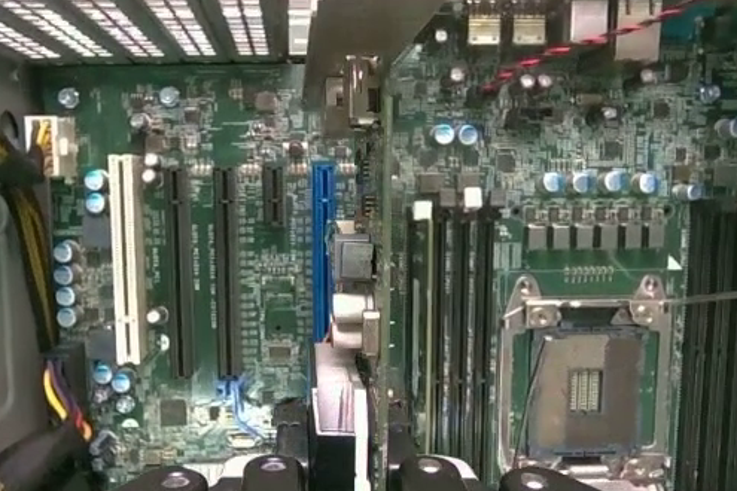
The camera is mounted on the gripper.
What would you say the width of the bare processor socket is?
A: 5.4 in
B: 3.1 in
C: 1.7 in

B

